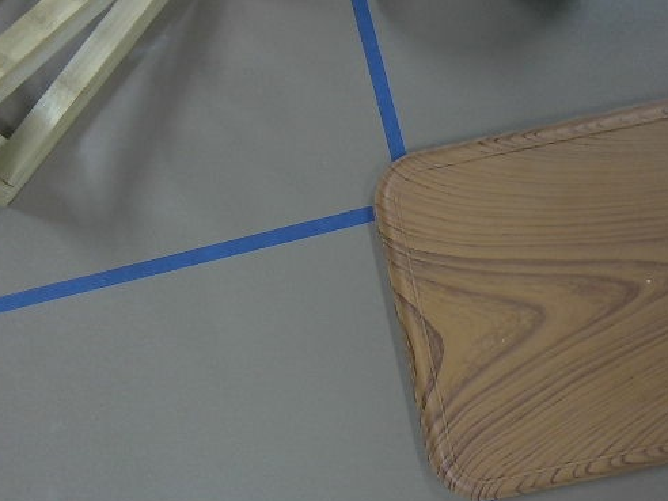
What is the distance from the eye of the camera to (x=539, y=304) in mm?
371

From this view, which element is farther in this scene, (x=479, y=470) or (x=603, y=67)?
(x=603, y=67)

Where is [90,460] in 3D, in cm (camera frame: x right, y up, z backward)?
(-15.0, -13.0, -39.1)

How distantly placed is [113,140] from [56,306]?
111 millimetres

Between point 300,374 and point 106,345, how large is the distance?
4.84 inches

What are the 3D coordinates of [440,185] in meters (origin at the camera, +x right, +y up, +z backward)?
(0.065, 0.039, -0.382)

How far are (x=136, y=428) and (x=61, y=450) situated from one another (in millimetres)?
48

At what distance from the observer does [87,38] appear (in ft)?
1.353

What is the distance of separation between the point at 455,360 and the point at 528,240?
8.4 centimetres

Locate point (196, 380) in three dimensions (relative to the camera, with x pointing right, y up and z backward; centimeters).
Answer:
(-8.5, -8.1, -39.2)

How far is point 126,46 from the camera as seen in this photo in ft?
1.345

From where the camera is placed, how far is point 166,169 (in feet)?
1.335

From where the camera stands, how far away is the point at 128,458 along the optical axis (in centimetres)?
38.9

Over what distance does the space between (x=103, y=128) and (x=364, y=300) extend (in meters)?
0.201

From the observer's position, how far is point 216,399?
390mm

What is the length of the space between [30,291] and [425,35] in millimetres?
299

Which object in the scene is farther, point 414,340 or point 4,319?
point 4,319

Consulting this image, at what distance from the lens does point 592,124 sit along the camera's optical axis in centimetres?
38.0

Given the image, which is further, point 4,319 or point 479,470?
point 4,319

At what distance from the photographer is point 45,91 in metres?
0.414

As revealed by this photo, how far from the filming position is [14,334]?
1.318 feet
